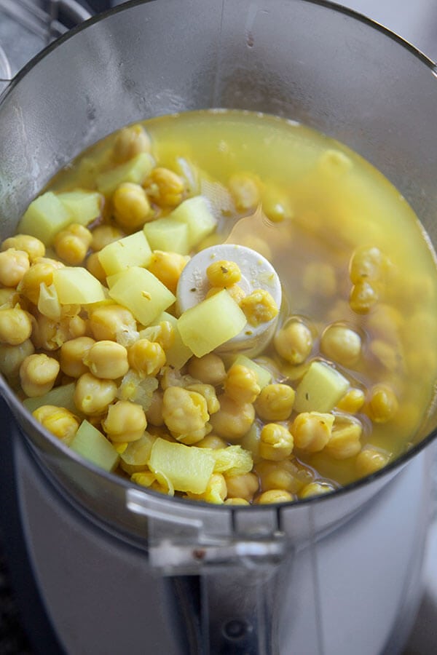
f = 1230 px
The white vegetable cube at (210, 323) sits 336 millimeters from the camera.
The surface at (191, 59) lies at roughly 377 millimeters from the camera.
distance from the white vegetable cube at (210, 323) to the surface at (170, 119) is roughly 85 millimeters
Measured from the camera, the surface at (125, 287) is 342 millimeters away.
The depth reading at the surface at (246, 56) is 379 millimeters.
